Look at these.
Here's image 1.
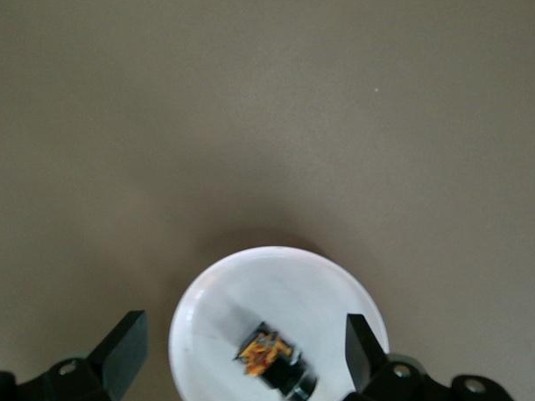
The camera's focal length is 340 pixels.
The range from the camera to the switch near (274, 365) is 0.27 metres.
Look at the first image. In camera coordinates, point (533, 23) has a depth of 0.27 metres.
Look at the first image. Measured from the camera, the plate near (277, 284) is 0.29 metres away.
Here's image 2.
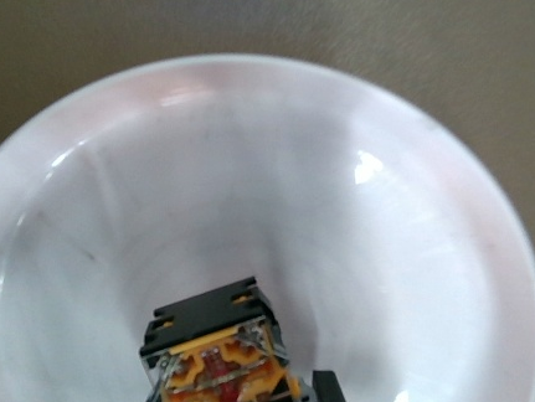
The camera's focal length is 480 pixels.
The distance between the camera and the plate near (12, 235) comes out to 0.14 metres.
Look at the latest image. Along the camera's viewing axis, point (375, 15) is 0.14 metres out.
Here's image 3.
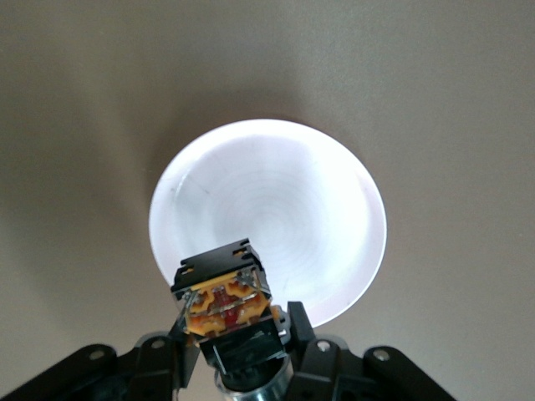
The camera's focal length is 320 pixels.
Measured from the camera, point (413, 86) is 0.23 metres away.
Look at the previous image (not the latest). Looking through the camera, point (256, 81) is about 0.13 metres away.
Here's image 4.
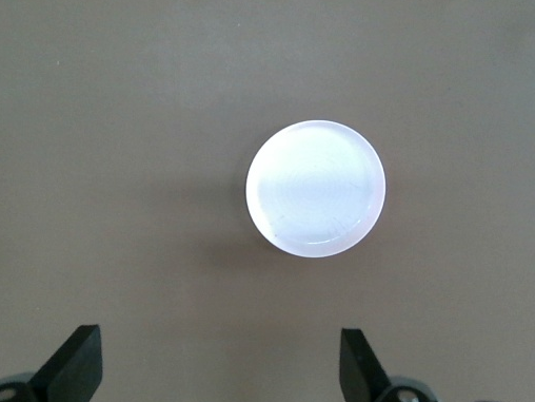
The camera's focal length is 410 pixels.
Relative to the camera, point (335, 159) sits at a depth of 0.55 metres.
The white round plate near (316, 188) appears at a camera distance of 0.55 metres.
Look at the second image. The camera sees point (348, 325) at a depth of 0.15 metres.
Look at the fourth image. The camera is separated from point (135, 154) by 0.54 metres.
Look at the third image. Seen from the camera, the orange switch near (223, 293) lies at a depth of 0.12 metres.
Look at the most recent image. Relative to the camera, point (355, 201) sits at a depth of 0.56 metres.
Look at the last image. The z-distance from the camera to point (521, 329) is 0.61 metres.
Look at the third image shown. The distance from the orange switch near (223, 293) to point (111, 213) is 0.19 metres.
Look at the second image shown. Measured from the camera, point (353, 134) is 0.14 metres away.
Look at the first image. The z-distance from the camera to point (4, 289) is 0.33 metres.
